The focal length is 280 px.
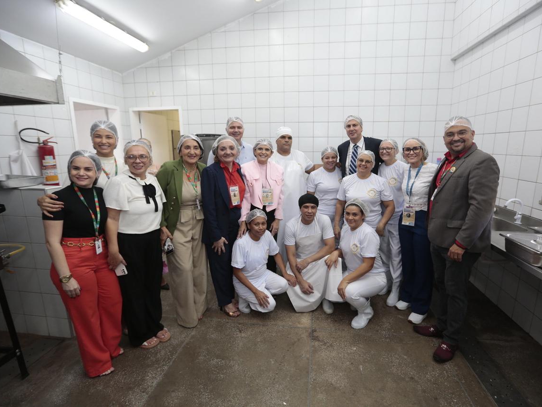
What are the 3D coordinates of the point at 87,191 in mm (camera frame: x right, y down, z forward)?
(-1193, -78, 1882)

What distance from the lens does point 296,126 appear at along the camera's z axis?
14.5 feet

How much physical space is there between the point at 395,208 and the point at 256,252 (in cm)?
148

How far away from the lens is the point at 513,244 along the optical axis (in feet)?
5.98

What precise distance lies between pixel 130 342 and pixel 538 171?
3697 mm

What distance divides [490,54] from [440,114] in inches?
42.2

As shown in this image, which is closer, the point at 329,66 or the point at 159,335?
the point at 159,335

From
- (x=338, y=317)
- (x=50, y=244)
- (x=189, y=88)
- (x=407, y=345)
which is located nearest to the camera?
(x=50, y=244)

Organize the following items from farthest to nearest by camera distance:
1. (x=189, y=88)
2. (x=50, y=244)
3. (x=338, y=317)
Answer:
(x=189, y=88), (x=338, y=317), (x=50, y=244)

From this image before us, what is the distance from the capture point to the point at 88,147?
4.55 m

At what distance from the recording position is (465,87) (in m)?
3.56

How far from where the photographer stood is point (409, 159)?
7.94 ft

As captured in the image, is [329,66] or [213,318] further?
[329,66]

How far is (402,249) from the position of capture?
261cm

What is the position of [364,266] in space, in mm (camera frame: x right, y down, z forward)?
(842, 559, 2450)

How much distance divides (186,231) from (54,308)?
1.27 metres

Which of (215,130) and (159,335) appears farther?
(215,130)

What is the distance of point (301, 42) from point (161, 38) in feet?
6.71

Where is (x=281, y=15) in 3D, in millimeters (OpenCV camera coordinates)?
(168, -2822, 4176)

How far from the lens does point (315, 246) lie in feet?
8.98

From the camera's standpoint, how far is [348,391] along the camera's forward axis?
1.81 metres

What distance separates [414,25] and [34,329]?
18.6 ft

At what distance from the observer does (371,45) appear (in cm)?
405
